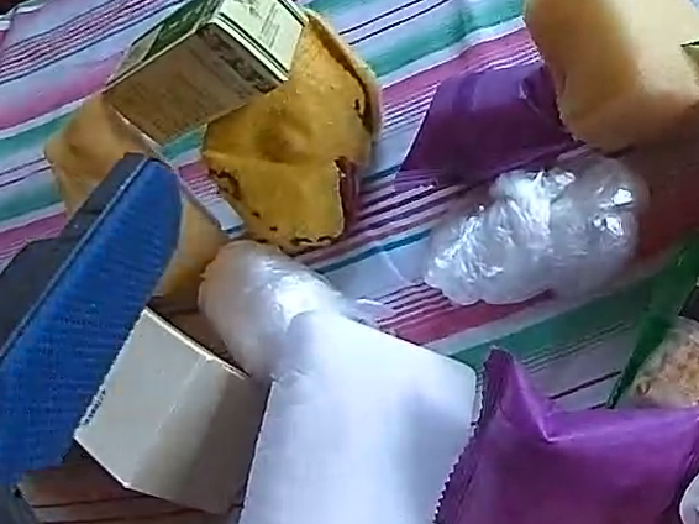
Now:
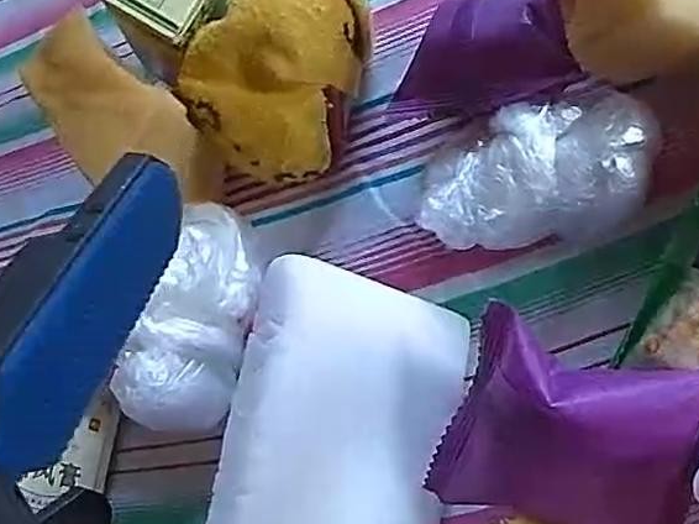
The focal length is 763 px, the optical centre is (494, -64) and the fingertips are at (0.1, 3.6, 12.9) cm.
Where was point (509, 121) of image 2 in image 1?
[507, 187]
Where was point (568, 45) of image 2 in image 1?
[561, 116]
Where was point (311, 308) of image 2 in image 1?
[328, 358]
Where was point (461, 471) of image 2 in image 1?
[468, 505]
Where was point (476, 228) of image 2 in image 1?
[478, 284]
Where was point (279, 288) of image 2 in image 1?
[299, 340]
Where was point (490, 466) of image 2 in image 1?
[494, 499]
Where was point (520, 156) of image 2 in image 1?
[517, 218]
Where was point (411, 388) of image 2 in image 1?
[422, 431]
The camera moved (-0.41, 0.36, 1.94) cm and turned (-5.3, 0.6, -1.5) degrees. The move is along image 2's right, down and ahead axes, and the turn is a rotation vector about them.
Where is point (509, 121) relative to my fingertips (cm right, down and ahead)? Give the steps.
Match in image 1: (507, 187)
Lens distortion: small
Without the rotation = (507, 187) rotated by (5.3, -0.6, 1.5) degrees = (493, 111)
Parallax in x = 493 - 509 = -16 px
Pixels from centre = 493 - 494 = -1 px
Depth = (focal length * move right - pixels from centre * move ahead) / parallax = (763 * (-0.41) - (-1) * 1.94) / (-16) = (-312.83 - (-1.94)) / (-16) = -310.89 / (-16) = 19.4 cm
Right of the camera = (x - centre x) * depth / focal length = (509 - 494) * 19.4 / 763 = 0.4 cm
Down from the camera = (y - centre y) * depth / focal length = (121 - (-64)) * 19.4 / 763 = 4.7 cm
From the fingertips = (right, down, depth) - fingertips = (0.4, 4.7, 19.4) - (0.1, 3.6, 12.9) = (0.3, 1.1, 6.5) cm
Between the fingers? no
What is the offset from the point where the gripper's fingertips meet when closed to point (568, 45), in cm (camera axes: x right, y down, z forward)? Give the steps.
Match in image 1: (561, 116)
Lens distortion: small
Without the rotation = (561, 116) rotated by (5.3, -0.6, 1.5) degrees = (548, 44)
Parallax in x = 548 - 568 = -20 px
Pixels from centre = 548 - 494 = 54 px
Depth = (focal length * move right - pixels from centre * move ahead) / parallax = (763 * (-0.41) - 54 * 1.94) / (-20) = (-312.83 - 104.76) / (-20) = -417.59 / (-20) = 20.9 cm
Right of the camera = (x - centre x) * depth / focal length = (568 - 494) * 20.9 / 763 = 2.0 cm
Down from the camera = (y - centre y) * depth / focal length = (45 - (-64)) * 20.9 / 763 = 3.0 cm
From the fingertips = (right, down, depth) - fingertips = (2.0, 3.0, 20.9) - (0.1, 3.6, 12.9) = (1.9, -0.6, 8.0) cm
Between the fingers? no
